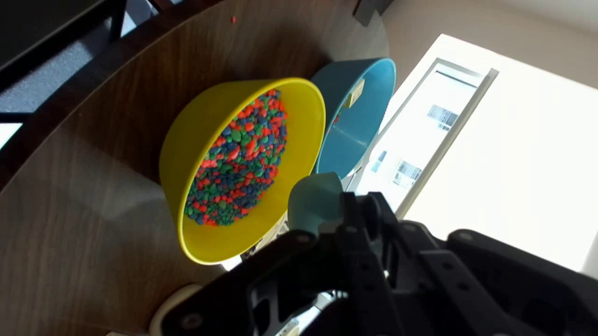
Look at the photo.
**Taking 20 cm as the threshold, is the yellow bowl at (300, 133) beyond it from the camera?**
yes

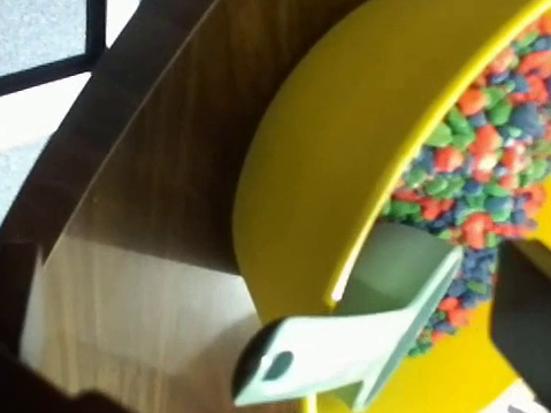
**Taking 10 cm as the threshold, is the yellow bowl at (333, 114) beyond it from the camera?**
yes

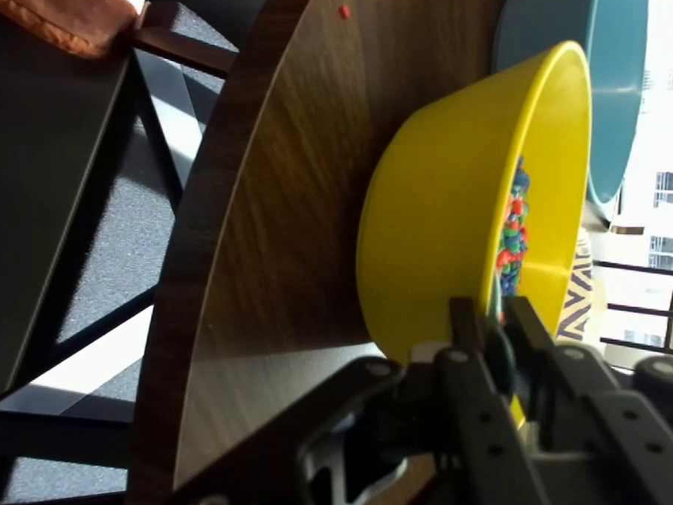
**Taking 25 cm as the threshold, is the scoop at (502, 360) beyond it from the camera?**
no

